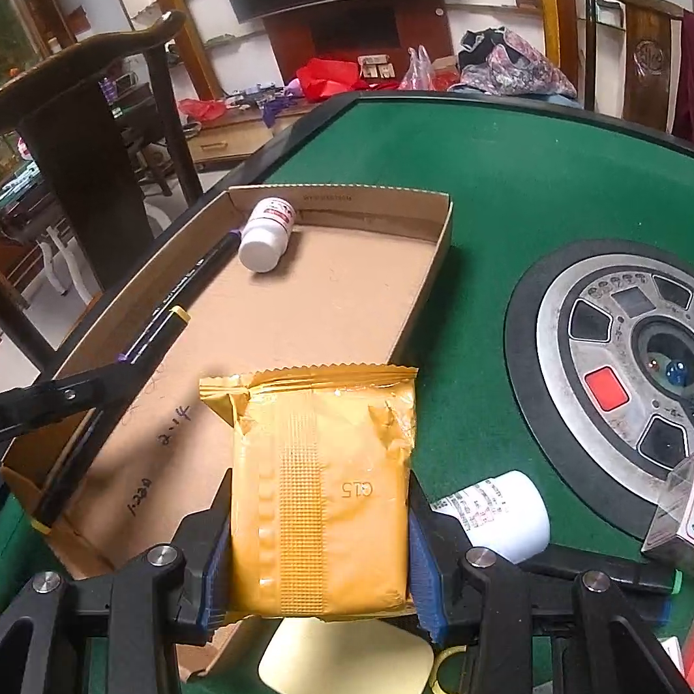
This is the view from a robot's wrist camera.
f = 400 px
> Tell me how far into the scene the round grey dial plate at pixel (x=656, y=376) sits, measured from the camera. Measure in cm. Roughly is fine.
17 centimetres
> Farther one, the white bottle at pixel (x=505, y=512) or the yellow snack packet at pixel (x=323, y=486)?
the white bottle
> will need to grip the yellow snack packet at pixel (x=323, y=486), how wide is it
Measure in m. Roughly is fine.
0.04 metres
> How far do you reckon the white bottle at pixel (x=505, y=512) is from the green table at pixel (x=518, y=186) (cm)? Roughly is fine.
31 centimetres
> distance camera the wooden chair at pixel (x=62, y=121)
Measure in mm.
298 millimetres
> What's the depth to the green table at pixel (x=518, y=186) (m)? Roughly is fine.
0.30 metres
